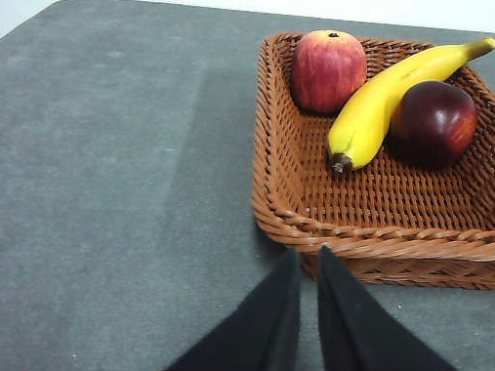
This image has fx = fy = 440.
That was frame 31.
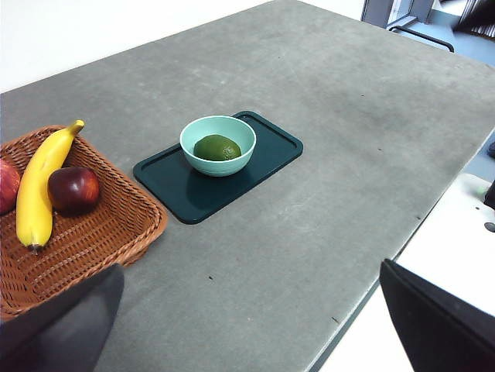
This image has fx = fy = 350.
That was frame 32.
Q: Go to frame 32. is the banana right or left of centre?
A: left
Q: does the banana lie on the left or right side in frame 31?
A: right
